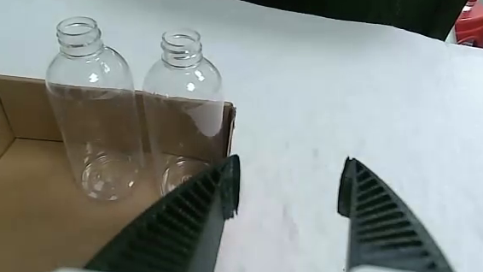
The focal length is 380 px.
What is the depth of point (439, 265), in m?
0.081
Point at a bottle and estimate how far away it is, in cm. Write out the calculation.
Position in the image: (89, 78)
Edge pixels: (57, 120), (134, 95)
Size in the image = √((134 - 57)² + (120 - 95)²) = 81 px
True size ≈ 4.1 cm
Distance from the camera = focal length · true size / size in the image = 380 · 4.1 / 81 = 19.2 cm
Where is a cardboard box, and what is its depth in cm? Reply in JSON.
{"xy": [43, 226], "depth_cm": 22.1}
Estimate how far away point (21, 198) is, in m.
0.234
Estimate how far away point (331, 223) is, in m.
0.240
